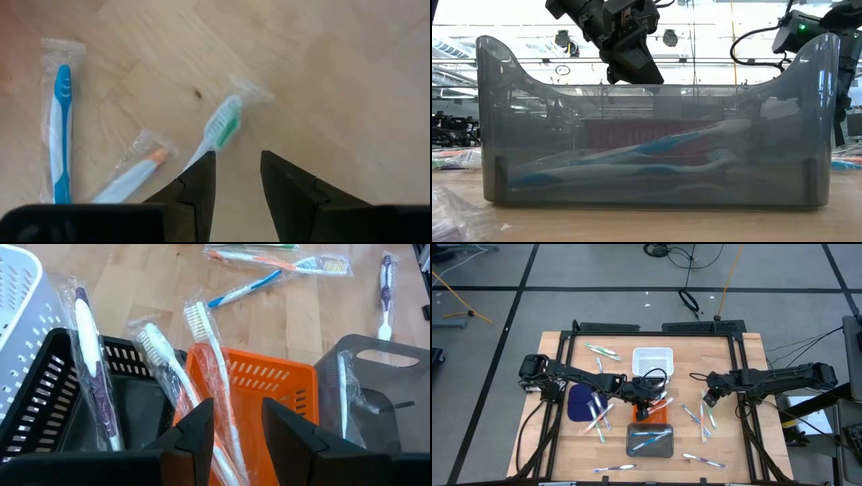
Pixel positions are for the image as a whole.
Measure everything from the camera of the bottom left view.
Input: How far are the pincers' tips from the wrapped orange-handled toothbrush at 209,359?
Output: Close to 7.0 cm.
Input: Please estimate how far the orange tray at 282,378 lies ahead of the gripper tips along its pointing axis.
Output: Still 9.3 cm.
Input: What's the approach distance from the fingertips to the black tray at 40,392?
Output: Approx. 5.1 cm.
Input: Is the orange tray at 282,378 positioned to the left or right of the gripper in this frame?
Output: Right, as far as I can tell.
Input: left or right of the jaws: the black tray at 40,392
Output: Going by the photo, left.
